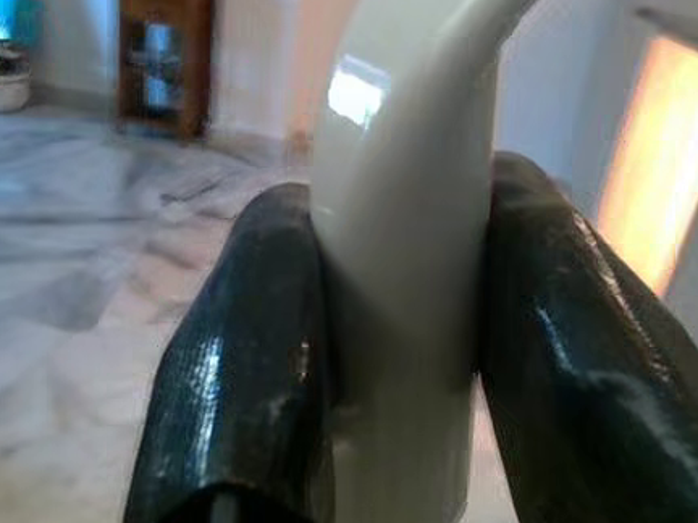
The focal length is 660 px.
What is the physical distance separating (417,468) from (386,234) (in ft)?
0.12

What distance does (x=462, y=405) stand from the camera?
88 millimetres

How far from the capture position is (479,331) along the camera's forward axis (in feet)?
0.27

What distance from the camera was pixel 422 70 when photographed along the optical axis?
0.06 meters

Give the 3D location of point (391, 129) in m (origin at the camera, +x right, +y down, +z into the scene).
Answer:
(0.004, -0.013, 0.064)

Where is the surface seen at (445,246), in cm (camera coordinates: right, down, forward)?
(1.0, -0.2, 7.1)

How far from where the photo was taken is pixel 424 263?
71 mm

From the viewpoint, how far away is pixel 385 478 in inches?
3.52

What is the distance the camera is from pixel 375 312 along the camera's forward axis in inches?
2.91

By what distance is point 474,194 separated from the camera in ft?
0.23

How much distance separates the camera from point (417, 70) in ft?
0.20

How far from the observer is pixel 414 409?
0.273ft

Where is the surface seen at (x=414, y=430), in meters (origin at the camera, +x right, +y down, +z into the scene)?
(0.008, 0.021, 0.085)

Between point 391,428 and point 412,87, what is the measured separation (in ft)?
0.14
